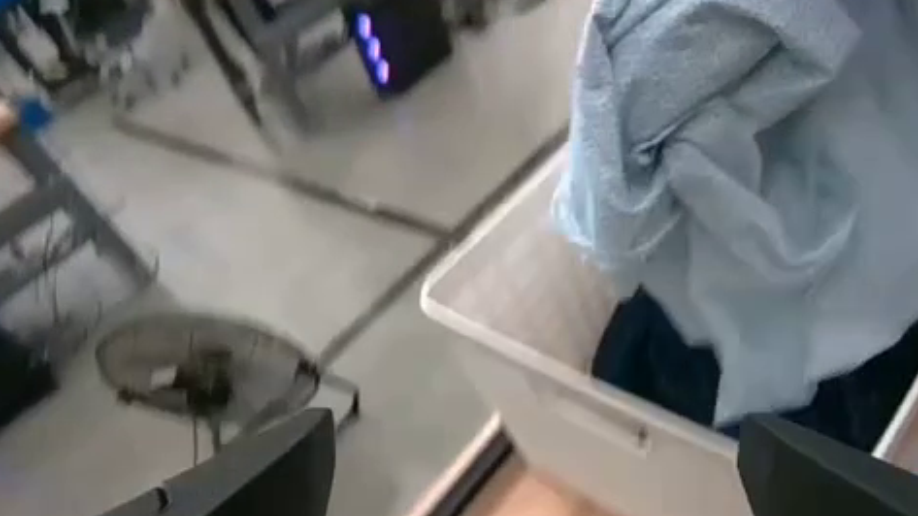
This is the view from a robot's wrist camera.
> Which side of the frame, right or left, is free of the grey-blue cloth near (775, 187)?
left
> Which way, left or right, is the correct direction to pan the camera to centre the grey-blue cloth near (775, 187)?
right
